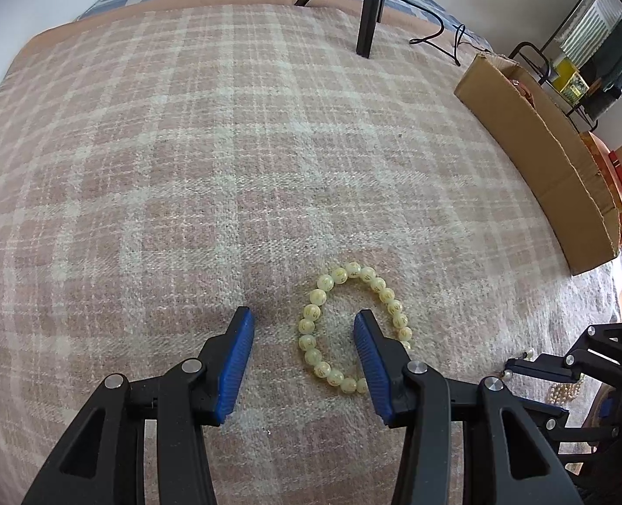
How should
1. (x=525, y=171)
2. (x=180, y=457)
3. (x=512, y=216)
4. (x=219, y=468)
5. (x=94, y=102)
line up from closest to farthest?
(x=180, y=457) → (x=219, y=468) → (x=94, y=102) → (x=512, y=216) → (x=525, y=171)

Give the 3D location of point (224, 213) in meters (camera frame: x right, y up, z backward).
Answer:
(-0.042, 0.019, -0.128)

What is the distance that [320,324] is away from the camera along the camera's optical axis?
12.2 centimetres

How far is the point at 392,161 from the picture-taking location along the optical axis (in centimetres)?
16.4

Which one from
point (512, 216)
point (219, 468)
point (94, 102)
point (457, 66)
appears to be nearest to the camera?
point (219, 468)

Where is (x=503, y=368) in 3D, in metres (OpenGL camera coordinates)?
(0.131, -0.079, -0.136)

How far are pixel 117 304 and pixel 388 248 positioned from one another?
0.14 meters

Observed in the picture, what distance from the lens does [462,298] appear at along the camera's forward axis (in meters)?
0.14

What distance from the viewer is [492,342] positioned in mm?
139

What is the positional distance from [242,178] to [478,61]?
0.26m

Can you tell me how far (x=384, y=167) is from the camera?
6.32 inches

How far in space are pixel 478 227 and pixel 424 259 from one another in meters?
0.06

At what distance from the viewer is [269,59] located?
177mm

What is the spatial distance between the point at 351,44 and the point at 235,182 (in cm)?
21.2

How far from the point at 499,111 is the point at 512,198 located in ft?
0.30

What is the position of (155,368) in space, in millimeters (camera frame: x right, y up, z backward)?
(-68, -52, -97)

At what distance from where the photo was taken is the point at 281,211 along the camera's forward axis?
0.443 feet

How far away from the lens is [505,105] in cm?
18.1

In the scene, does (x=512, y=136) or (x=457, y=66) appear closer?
(x=512, y=136)

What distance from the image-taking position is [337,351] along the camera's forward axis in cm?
12.0

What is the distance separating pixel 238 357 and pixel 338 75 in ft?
0.70

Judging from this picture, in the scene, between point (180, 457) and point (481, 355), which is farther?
point (481, 355)

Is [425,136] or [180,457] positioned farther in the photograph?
[425,136]
